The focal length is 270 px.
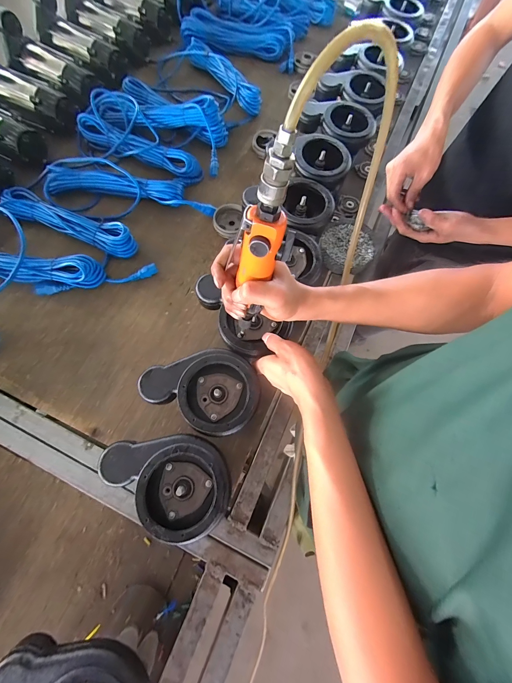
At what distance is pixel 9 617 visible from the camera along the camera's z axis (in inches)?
17.61

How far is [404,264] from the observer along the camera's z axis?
0.76m

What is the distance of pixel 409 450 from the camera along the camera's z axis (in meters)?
0.26

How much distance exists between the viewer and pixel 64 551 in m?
0.47

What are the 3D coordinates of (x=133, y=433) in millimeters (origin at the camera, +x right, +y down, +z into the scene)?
(-245, 185, 547)

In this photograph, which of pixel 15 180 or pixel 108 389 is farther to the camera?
pixel 15 180

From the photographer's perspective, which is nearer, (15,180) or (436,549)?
(436,549)

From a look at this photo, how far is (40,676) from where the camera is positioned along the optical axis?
28.8 centimetres

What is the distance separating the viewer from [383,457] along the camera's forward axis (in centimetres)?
27.6

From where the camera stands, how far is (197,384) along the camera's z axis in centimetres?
40.7

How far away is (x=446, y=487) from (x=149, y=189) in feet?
2.65

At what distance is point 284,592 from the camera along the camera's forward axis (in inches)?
42.39

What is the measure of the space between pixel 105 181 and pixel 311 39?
94.0 cm

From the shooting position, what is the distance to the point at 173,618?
449 millimetres

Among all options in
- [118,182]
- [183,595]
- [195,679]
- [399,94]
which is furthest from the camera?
[195,679]

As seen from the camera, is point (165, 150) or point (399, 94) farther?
point (399, 94)

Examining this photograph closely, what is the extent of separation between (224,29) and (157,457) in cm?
137.8

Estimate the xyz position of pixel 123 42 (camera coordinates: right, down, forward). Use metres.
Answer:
(-0.418, -0.946, 0.861)

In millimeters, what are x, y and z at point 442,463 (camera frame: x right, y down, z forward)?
(156, 102, 228)

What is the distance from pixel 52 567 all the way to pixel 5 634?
11.0 centimetres

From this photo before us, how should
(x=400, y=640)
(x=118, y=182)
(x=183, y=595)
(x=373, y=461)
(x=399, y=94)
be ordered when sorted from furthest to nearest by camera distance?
(x=399, y=94) → (x=118, y=182) → (x=183, y=595) → (x=373, y=461) → (x=400, y=640)

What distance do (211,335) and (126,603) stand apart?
0.49m

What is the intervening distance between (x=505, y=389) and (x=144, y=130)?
3.240 ft
